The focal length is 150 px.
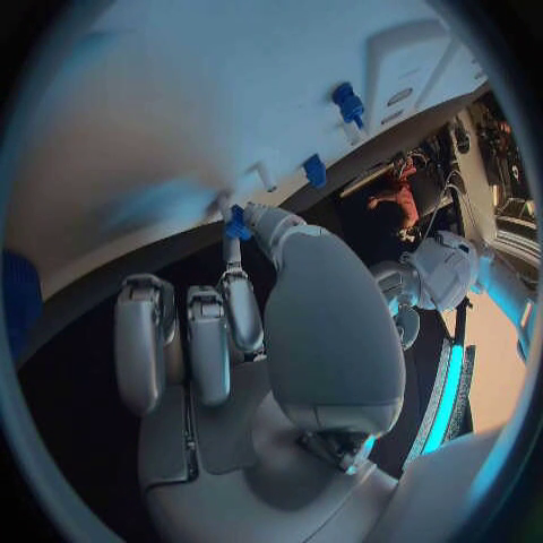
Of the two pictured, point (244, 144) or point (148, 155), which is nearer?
point (148, 155)

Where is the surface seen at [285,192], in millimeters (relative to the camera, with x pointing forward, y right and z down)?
(214, 27, -93)

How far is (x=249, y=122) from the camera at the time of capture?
0.197 ft

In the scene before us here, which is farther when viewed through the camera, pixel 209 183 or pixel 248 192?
pixel 248 192

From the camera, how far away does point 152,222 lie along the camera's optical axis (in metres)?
0.082

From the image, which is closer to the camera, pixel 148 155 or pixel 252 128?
pixel 148 155

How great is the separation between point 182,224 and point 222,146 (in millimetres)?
72

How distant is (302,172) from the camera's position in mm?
168

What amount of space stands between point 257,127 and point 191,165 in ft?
0.121

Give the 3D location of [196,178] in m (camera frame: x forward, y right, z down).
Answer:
(0.076, -0.040, -0.043)

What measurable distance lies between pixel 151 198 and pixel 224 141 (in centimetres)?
4.5

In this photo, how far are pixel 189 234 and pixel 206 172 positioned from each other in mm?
90

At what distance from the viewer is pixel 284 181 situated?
166 millimetres

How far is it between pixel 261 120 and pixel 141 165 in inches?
2.25

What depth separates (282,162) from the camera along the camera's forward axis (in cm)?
11.8

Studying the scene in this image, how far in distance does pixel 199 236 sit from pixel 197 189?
0.108m

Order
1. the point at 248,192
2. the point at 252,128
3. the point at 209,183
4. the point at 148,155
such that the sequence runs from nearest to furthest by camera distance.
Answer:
the point at 148,155, the point at 252,128, the point at 209,183, the point at 248,192

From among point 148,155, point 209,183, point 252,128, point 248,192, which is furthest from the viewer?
point 248,192

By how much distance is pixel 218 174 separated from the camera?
8.7cm

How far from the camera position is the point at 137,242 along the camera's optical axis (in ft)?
0.288

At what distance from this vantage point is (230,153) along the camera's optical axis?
0.243ft

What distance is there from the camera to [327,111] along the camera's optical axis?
74 mm

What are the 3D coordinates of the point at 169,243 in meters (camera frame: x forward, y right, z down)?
(0.135, -0.098, -0.023)
